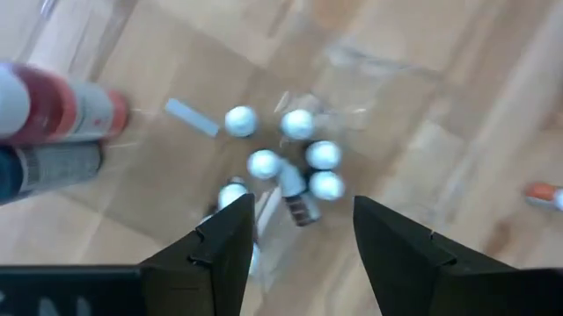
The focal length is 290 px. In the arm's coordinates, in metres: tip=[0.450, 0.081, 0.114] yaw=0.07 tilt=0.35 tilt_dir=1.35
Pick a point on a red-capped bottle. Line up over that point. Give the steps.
Red-capped bottle: pixel (55, 110)
Going straight down, the gripper lands at: (286, 187)
Error right in the image: about -0.113 m
Error up in the image: about 0.043 m
Image right, in the arm's axes = (cos(yaw), sin(yaw)) = (cos(0.07), sin(0.07)) = (0.998, 0.070)
Image up, in the arm's axes = (-sin(yaw), cos(yaw)) = (-0.070, 0.998)
Move = error right * image right + error up * image up = -0.113 * (0.998, 0.070) + 0.043 * (-0.070, 0.998) = (-0.116, 0.035) m
Target = tip + move = (0.450, 0.081) + (-0.116, 0.035) = (0.334, 0.116) m
Length of the move = sqrt((-0.116)^2 + 0.035^2) = 0.121 m
Lined up before moving (within 0.02 m)? 0.121 >= 0.02, so no
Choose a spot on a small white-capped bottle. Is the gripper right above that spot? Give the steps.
Small white-capped bottle: pixel (262, 163)
Going straight down, the gripper lands at: (286, 187)
Error right in the image: about -0.016 m
Error up in the image: about 0.017 m
Image right, in the arm's axes = (cos(yaw), sin(yaw)) = (cos(0.07), sin(0.07)) = (0.998, 0.070)
Image up, in the arm's axes = (-sin(yaw), cos(yaw)) = (-0.070, 0.998)
Move = error right * image right + error up * image up = -0.016 * (0.998, 0.070) + 0.017 * (-0.070, 0.998) = (-0.017, 0.016) m
Target = tip + move = (0.450, 0.081) + (-0.017, 0.016) = (0.433, 0.097) m
Length of the move = sqrt((-0.017)^2 + 0.016^2) = 0.023 m
Lined up (within 0.02 m)? 0.023 >= 0.02, so no
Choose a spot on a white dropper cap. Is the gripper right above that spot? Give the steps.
White dropper cap: pixel (297, 121)
Going straight down, the gripper lands at: (286, 187)
Error right in the image: about 0.009 m
Error up in the image: about 0.045 m
Image right, in the arm's axes = (cos(yaw), sin(yaw)) = (cos(0.07), sin(0.07)) = (0.998, 0.070)
Image up, in the arm's axes = (-sin(yaw), cos(yaw)) = (-0.070, 0.998)
Move = error right * image right + error up * image up = 0.009 * (0.998, 0.070) + 0.045 * (-0.070, 0.998) = (0.006, 0.046) m
Target = tip + move = (0.450, 0.081) + (0.006, 0.046) = (0.456, 0.127) m
Length of the move = sqrt(0.006^2 + 0.046^2) = 0.046 m
Lined up (within 0.02 m)? 0.046 >= 0.02, so no
